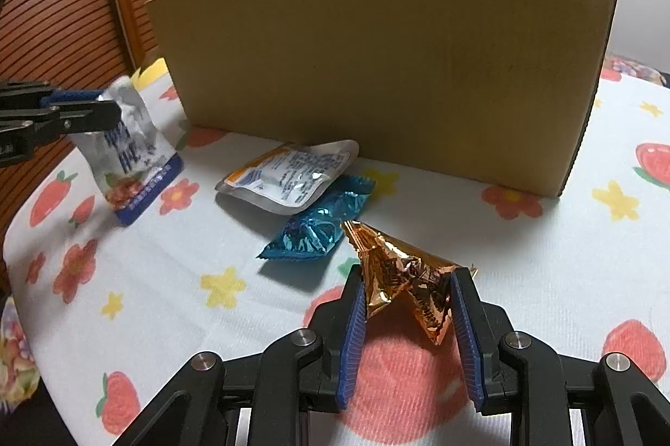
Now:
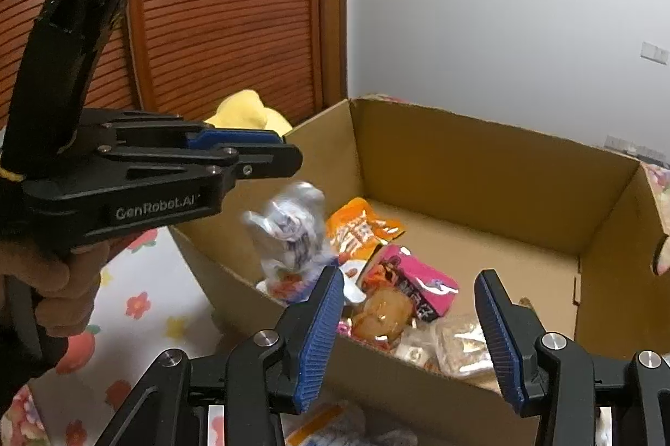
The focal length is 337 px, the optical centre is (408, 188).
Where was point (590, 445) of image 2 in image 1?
on the gripper
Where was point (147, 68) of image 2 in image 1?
[129, 2]
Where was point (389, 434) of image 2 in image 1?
[329, 150]
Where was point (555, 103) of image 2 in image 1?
hidden
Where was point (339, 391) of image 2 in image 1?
[284, 123]
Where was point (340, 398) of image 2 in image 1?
[288, 144]
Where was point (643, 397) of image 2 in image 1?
on the gripper
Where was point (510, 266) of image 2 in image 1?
hidden
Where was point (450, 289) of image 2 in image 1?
hidden
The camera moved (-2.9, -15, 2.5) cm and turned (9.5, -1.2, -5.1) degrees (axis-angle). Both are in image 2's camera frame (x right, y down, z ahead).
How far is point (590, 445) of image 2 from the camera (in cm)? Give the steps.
Match in image 1: it moves with the camera, so can't triangulate
Estimated depth ~ 4.2 cm
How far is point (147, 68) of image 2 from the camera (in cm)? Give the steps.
Match in image 1: (129, 2)
Lens distortion: too large to triangulate
Estimated depth ~ 58.8 cm
